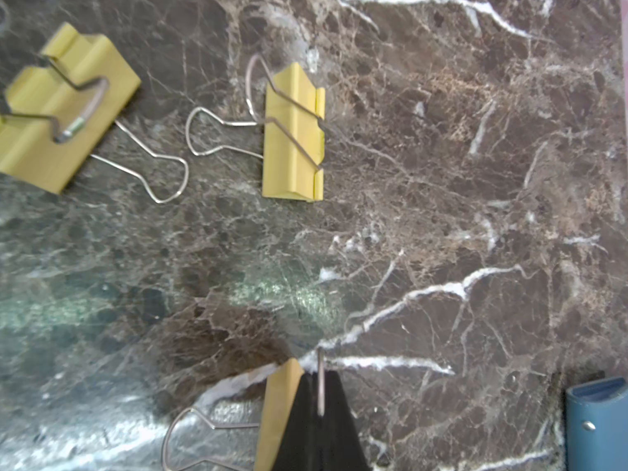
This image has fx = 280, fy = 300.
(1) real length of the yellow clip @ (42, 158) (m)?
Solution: 0.050
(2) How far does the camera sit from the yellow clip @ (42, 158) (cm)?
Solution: 8.9
